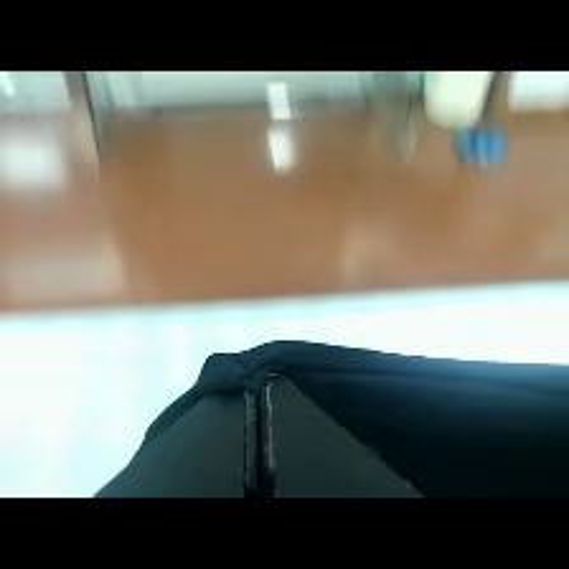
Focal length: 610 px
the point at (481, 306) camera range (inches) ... 34.6
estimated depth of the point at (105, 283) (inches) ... 35.1
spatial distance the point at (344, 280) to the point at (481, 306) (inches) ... 7.8
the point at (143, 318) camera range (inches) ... 33.3
